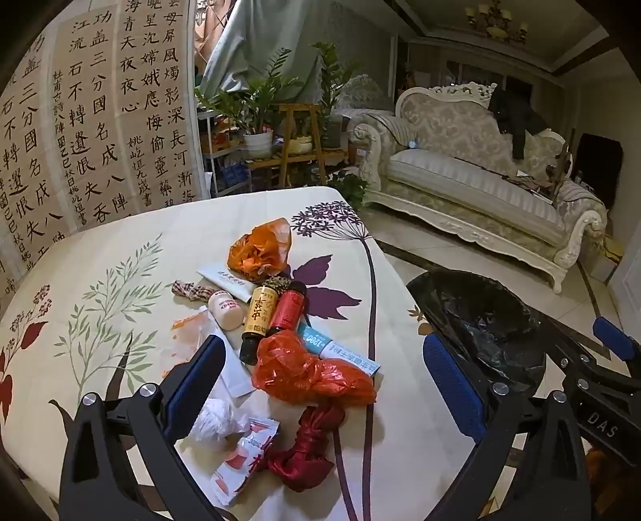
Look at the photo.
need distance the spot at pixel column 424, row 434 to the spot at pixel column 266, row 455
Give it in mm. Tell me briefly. roughly 110 millimeters
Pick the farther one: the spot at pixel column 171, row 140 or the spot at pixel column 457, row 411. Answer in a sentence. It's the spot at pixel column 171, row 140.
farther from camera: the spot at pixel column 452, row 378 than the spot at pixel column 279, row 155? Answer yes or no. no
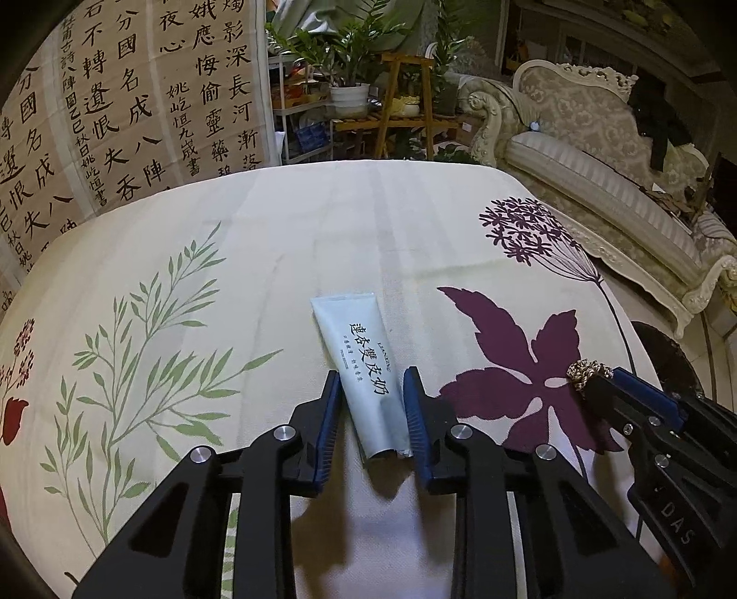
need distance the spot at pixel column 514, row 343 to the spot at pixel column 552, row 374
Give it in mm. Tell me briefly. roughly 29 millimeters
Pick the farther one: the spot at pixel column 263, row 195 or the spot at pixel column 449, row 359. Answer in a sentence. It's the spot at pixel column 263, row 195.
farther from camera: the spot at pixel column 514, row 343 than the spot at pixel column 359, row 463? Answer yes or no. yes
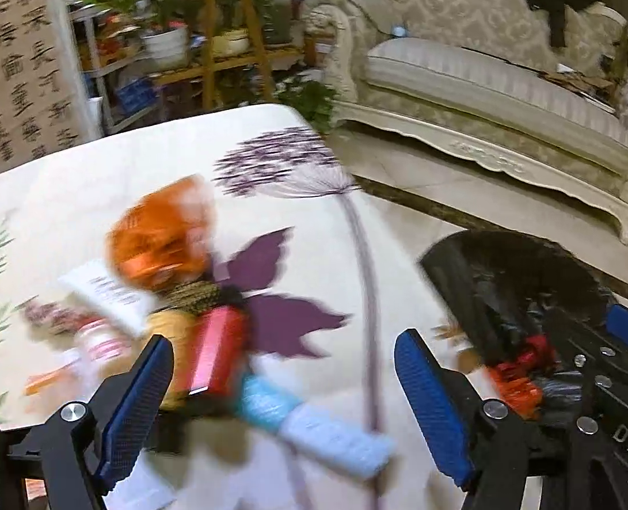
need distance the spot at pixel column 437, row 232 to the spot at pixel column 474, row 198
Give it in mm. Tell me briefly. roughly 307 millimeters
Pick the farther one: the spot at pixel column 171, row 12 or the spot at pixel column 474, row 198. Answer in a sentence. It's the spot at pixel column 474, row 198.
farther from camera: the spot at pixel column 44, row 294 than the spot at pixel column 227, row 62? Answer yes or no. no
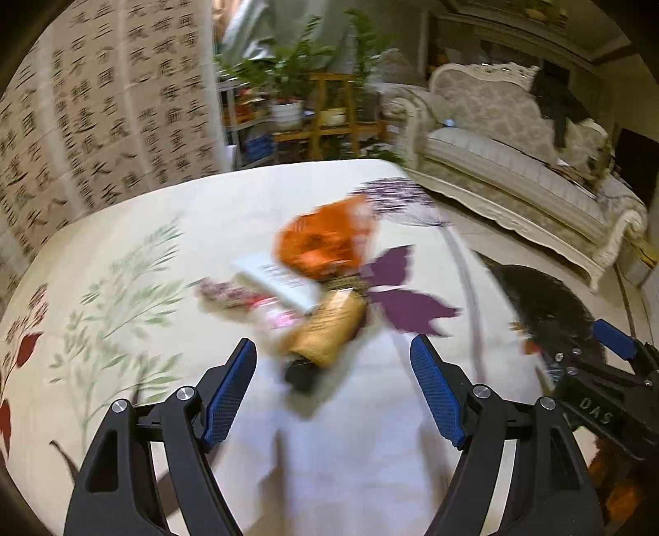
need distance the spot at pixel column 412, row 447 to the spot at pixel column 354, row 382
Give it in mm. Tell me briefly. roughly 54 millimeters
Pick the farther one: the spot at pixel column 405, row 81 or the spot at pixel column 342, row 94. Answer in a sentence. It's the spot at pixel column 405, row 81.
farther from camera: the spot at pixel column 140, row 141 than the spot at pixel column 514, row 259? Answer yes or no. no
